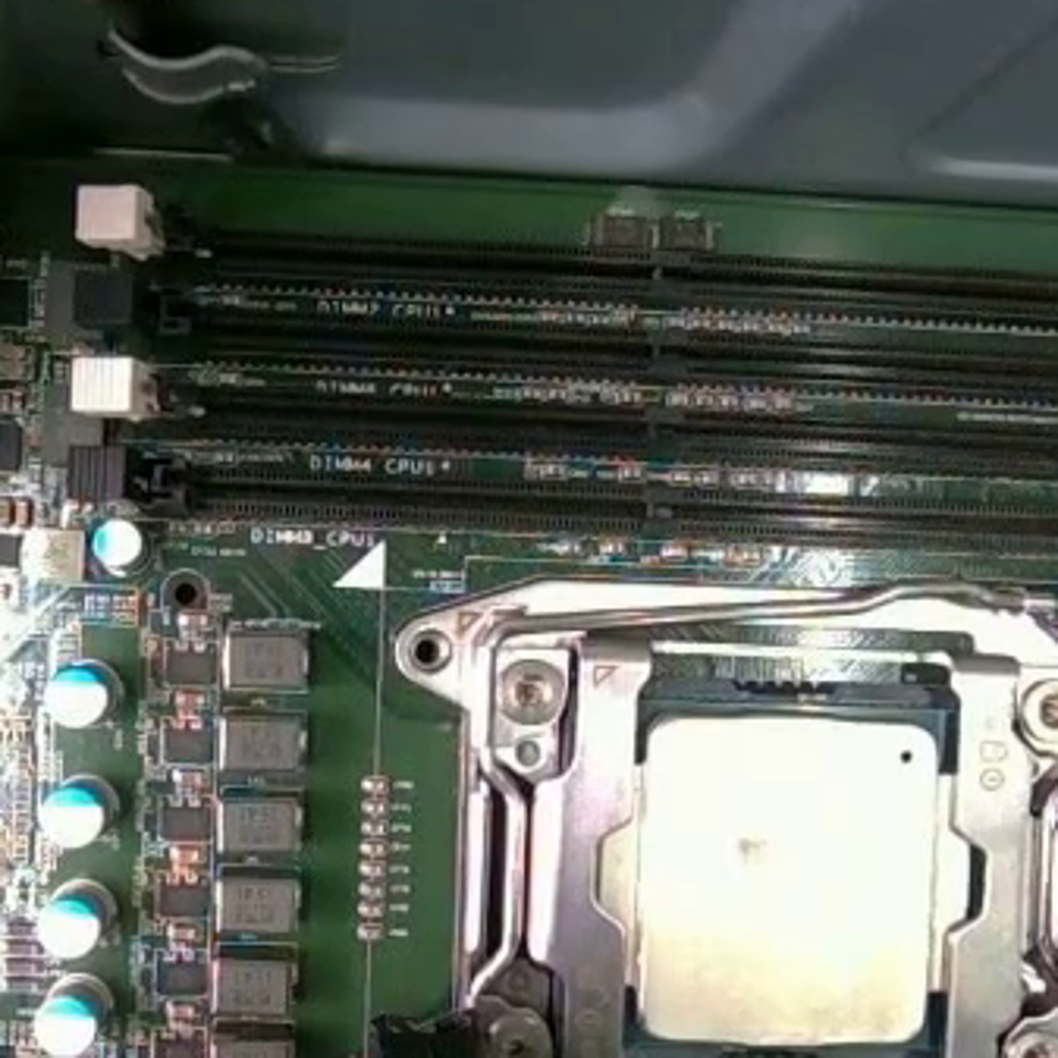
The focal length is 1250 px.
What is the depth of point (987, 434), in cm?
16.8
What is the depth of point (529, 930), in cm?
16.3
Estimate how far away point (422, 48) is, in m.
0.143
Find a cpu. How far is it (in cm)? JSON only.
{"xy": [786, 874], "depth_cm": 16.2}
